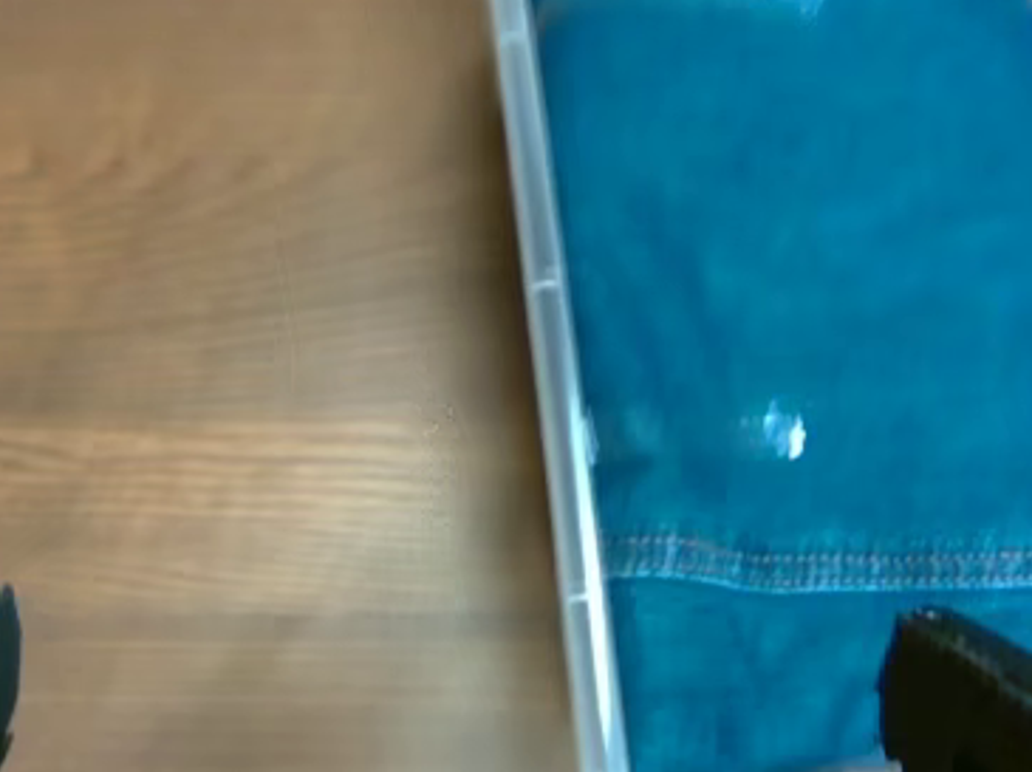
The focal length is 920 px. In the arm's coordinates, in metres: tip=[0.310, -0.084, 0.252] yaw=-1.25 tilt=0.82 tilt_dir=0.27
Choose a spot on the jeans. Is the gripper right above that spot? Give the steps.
Jeans: pixel (852, 315)
Going straight down, the gripper lands at: (419, 656)
Error right in the picture ~ 0.122 m
Error up in the picture ~ 0.093 m
Picture right, in the arm's axes = (cos(yaw), sin(yaw)) = (cos(-1.25), sin(-1.25)) = (0.315, -0.949)
Picture up, in the arm's axes = (-sin(yaw), cos(yaw)) = (0.949, 0.315)
Move = error right * picture right + error up * picture up = 0.122 * (0.315, -0.949) + 0.093 * (0.949, 0.315) = (0.127, -0.086) m
Target = tip + move = (0.310, -0.084) + (0.127, -0.086) = (0.437, -0.170) m
Distance to move = sqrt(0.127**2 + (-0.086)**2) = 0.153 m
Lined up (within 0.02 m)? 0.153 >= 0.02, so no
